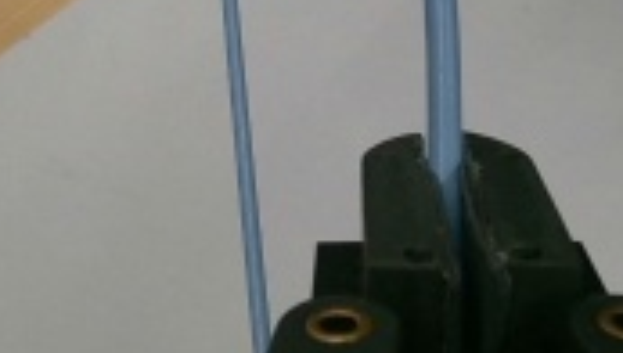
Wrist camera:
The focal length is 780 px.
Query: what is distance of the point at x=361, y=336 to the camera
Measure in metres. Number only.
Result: 0.068
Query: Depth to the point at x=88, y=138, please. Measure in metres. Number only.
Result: 0.412
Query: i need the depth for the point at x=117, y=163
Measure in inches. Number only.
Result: 15.8
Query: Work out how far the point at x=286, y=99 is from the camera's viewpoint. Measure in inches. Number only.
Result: 16.3
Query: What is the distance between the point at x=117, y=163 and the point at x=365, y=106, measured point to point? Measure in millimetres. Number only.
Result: 130
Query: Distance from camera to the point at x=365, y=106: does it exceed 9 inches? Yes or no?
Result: Yes.
